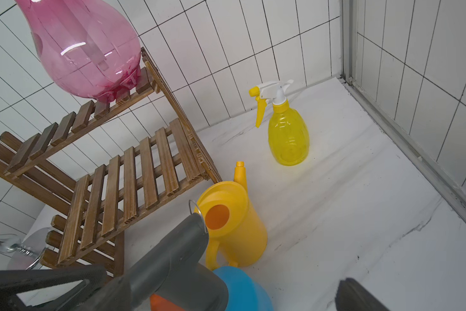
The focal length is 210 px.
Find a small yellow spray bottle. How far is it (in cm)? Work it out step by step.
Pixel: (288, 131)
Opposite edges: (268, 81), (292, 165)
Size in the image = √((292 − 268)² + (165 − 81)²) = 87 px
Real size ≈ 18.2 cm
Distance from the camera = focal length × real size / size in the image = 210 × 18.2 / 87 = 43.9 cm
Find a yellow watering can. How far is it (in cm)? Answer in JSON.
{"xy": [237, 228], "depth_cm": 30.7}
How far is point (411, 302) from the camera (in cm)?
28.1
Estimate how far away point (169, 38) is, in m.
0.572
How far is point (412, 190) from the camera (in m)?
0.366
